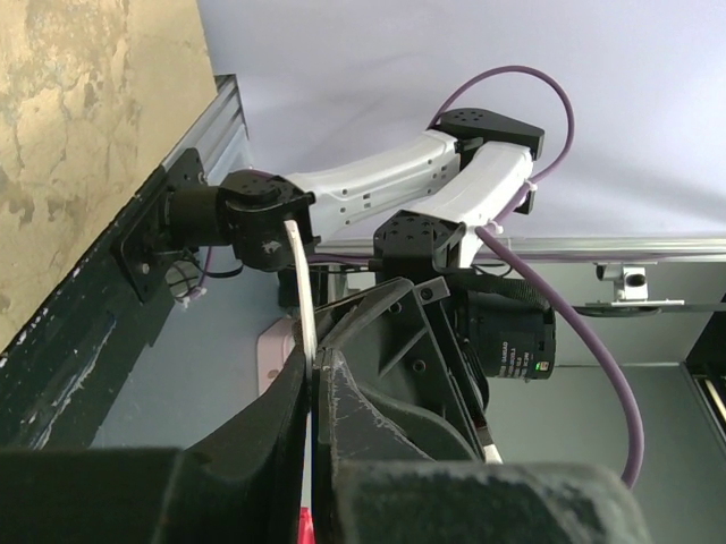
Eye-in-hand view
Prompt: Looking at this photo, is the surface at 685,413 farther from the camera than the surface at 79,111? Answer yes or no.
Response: Yes.

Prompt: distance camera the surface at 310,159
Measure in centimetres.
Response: 77.7 cm.

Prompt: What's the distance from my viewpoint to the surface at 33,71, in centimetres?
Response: 32.4 cm.

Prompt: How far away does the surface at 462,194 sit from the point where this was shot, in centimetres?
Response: 43.1 cm.

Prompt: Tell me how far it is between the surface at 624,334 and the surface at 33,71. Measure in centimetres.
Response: 353.5 cm.

